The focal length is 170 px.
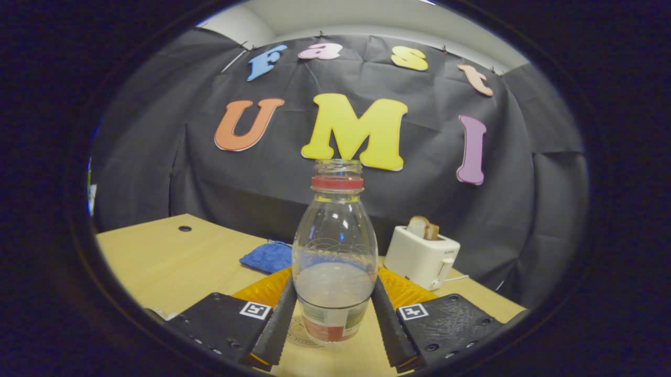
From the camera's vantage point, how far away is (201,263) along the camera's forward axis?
293 millimetres

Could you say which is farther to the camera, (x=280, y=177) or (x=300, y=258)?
(x=280, y=177)

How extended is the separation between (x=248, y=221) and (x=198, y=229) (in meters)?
0.207

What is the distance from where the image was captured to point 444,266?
337 millimetres

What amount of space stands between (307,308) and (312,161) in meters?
0.565

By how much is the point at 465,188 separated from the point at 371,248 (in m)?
0.657

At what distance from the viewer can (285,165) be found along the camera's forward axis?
1.947ft

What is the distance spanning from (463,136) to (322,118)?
57.2 cm

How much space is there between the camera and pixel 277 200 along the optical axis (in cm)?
59.9

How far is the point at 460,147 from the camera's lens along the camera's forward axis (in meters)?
0.507

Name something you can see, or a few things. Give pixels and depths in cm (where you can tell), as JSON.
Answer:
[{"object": "white toaster", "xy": [422, 256], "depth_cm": 35.8}, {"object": "clear uncapped bottle", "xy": [335, 235]}]

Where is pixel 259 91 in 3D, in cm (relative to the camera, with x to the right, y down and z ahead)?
(-33.1, -56.9, 55.9)

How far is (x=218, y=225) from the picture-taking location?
0.562 metres

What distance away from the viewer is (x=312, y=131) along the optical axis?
0.593 metres

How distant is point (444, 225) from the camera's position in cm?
57.2

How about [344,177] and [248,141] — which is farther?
[248,141]

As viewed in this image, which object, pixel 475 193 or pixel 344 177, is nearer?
pixel 344 177

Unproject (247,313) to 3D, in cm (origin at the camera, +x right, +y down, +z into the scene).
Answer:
(-4.4, 6.3, 6.2)
